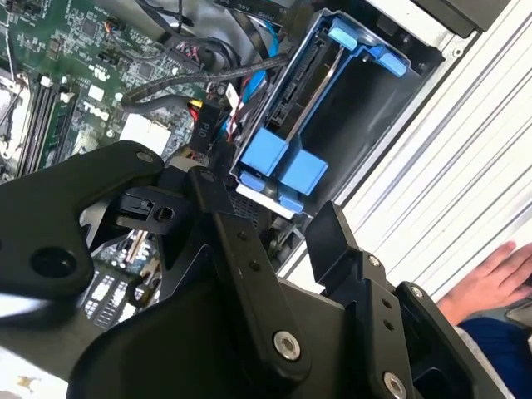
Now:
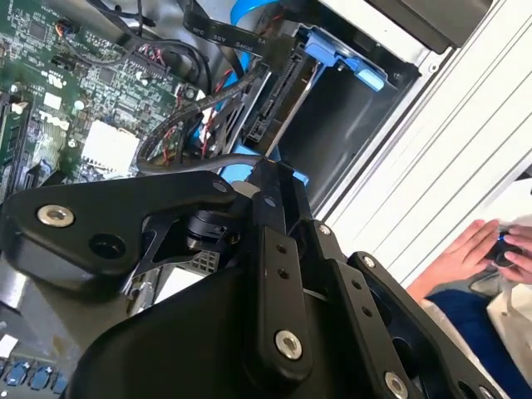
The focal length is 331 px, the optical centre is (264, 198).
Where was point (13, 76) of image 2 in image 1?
[65, 68]
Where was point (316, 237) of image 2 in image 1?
moved
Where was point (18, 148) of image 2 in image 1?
[62, 135]
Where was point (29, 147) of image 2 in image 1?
[72, 136]
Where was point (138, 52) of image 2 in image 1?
[175, 49]
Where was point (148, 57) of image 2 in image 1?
[184, 54]
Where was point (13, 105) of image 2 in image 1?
[62, 95]
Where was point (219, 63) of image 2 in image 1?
[250, 62]
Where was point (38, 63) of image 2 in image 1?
[87, 58]
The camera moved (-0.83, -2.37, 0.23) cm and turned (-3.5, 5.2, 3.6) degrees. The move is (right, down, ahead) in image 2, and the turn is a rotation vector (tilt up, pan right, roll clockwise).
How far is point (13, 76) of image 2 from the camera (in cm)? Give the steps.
Same point in image 1: (65, 68)
Lens distortion: small
Corrected for the turn = (65, 68) rotated by (3.5, -5.2, -3.6) degrees = (6, 50)
Shift in y = 50 - 76 = -26 px
Pixels from centre = 50 - 198 = -148 px
Depth = (focal length × move down - pixels from centre × move ahead) / shift = (331 × (-2.37) - (-148) × 0.23) / (-26) = (-784.47 - (-34.04)) / (-26) = -750.43 / (-26) = 28.9 cm
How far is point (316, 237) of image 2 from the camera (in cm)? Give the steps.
Same point in image 1: it moved, so can't triangulate
Depth ≈ 11.5 cm
